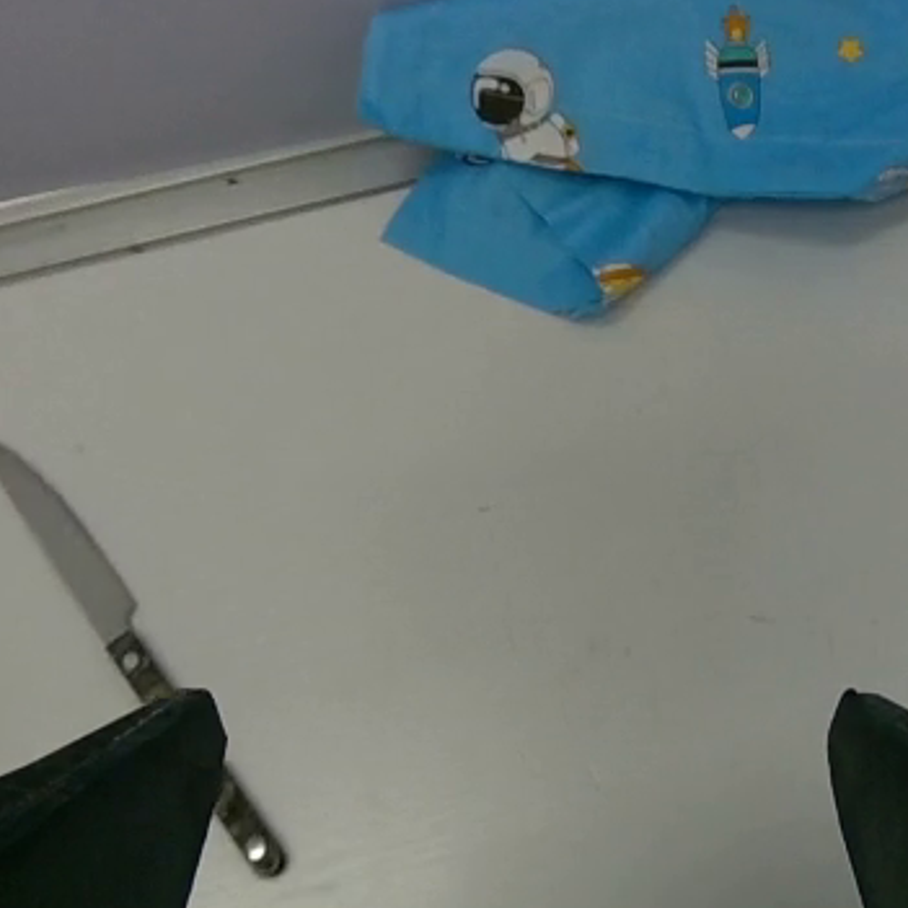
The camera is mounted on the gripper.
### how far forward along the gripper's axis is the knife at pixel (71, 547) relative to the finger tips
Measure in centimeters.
19.8 centimeters

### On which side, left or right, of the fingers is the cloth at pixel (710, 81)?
Right

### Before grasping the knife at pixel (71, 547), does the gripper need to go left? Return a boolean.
True

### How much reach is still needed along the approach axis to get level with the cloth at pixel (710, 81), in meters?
0.357 meters

